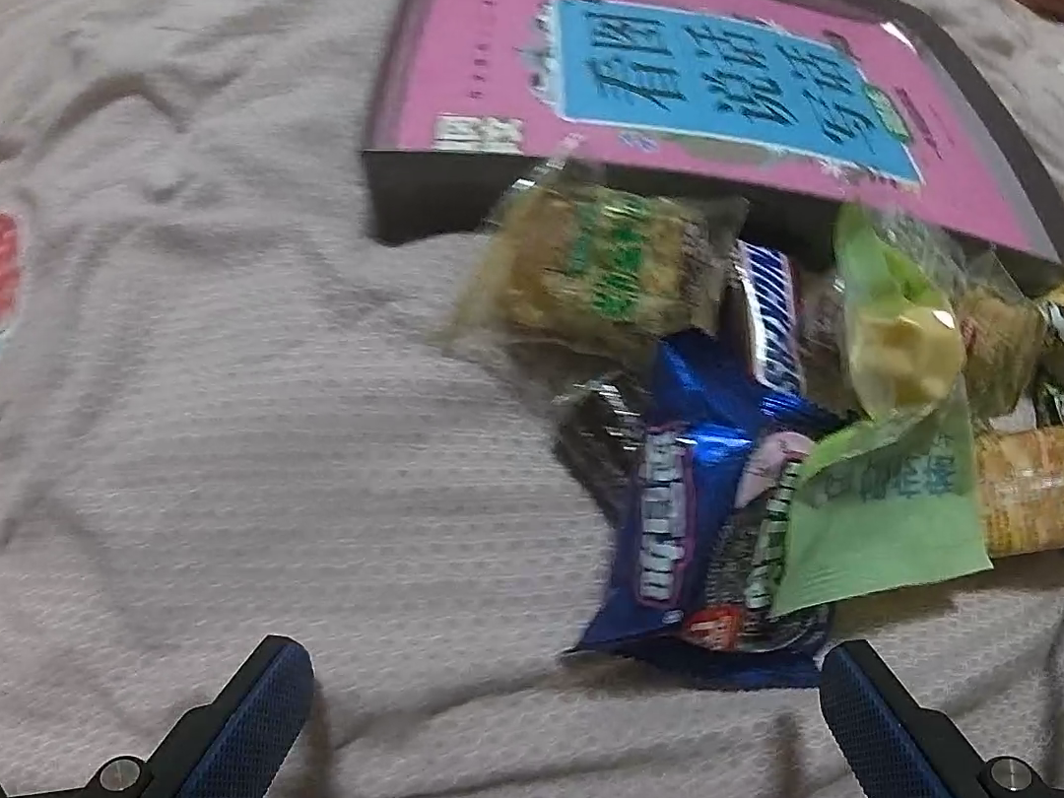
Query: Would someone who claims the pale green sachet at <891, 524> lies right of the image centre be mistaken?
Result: no
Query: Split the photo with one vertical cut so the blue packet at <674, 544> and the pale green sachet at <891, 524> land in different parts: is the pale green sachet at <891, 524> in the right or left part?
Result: right
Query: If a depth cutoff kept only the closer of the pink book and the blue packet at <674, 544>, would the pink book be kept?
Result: no
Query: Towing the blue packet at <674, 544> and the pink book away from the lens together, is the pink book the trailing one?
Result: no
